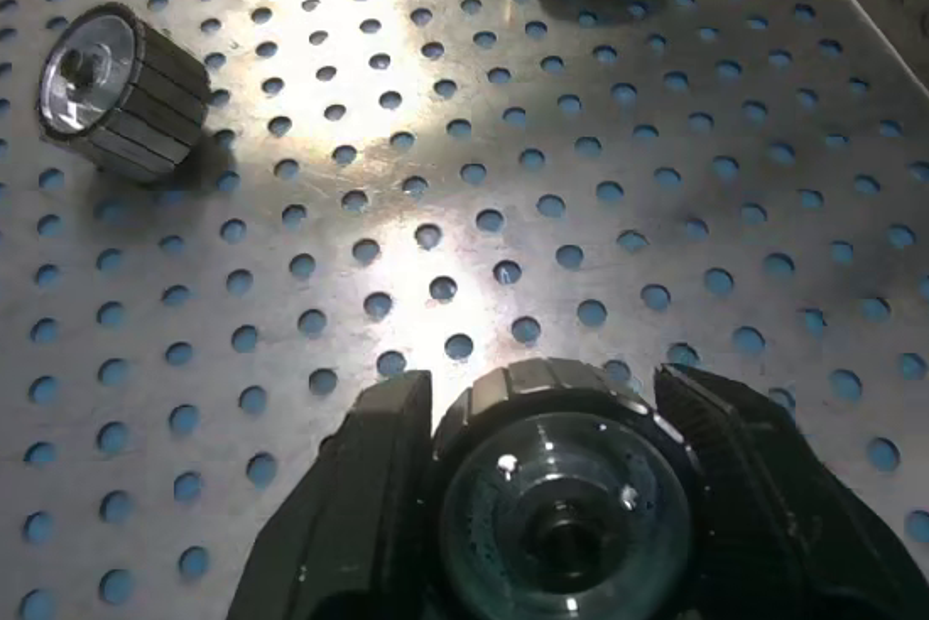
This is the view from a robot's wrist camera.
need width of the roller

Approximately 40 mm

What distance separates the roller from the camera?

Approximately 152 mm

